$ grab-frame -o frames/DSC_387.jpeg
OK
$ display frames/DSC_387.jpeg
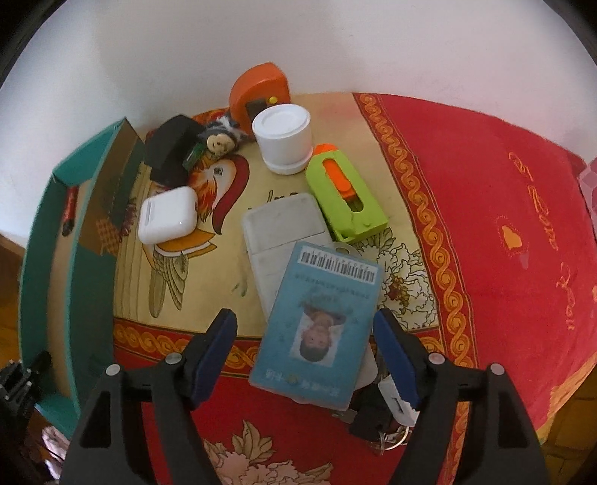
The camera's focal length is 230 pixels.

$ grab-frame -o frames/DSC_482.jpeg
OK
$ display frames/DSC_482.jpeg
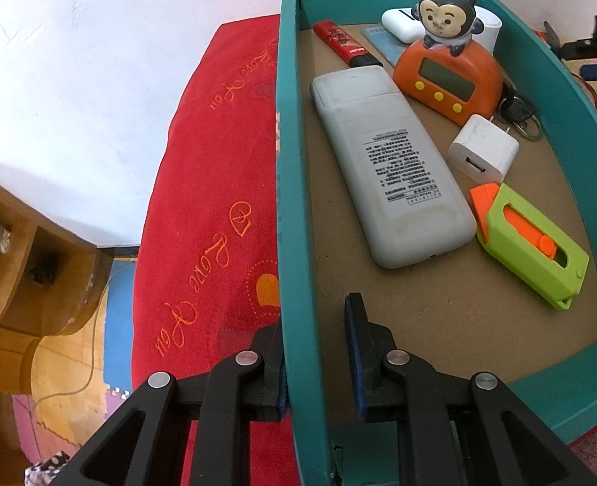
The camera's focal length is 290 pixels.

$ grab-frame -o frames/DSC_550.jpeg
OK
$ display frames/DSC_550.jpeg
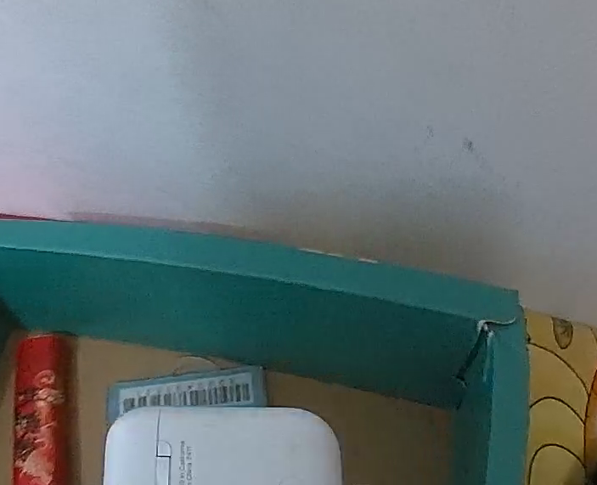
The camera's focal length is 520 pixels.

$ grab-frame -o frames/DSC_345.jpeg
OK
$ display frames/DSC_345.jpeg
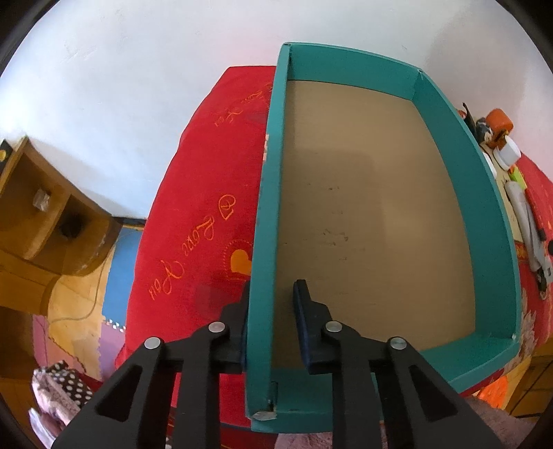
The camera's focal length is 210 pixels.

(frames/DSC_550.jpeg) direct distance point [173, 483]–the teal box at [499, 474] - 2.9 in
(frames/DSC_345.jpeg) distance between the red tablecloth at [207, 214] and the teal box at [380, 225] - 5.4 in
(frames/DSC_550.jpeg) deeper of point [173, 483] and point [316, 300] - point [316, 300]
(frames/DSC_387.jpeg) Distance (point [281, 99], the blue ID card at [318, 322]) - 6.3 in
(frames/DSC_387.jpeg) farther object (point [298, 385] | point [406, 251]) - point [406, 251]
